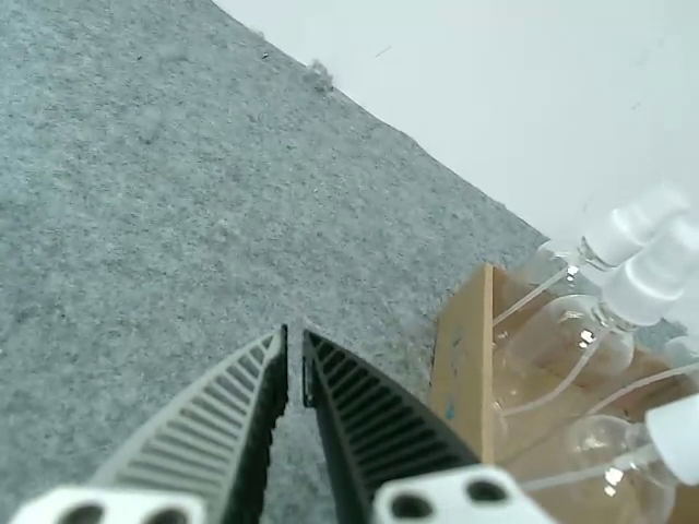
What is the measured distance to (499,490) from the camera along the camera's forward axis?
75mm

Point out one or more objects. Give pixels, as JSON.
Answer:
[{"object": "box", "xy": [464, 361]}]

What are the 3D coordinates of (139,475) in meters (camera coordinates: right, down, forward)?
(-0.033, 0.035, 0.081)

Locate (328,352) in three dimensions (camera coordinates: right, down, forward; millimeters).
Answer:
(-4, 24, 128)

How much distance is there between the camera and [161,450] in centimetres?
8.6

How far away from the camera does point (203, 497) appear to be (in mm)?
78

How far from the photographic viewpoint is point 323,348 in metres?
0.128

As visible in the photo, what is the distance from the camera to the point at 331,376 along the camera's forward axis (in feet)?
0.375

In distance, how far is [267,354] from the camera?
0.396 feet

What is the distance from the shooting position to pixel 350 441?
3.64 inches

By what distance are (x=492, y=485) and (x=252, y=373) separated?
0.056 m

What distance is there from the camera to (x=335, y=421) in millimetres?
98

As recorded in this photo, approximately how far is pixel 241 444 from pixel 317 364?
0.117 feet

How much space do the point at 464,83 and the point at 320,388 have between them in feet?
1.298
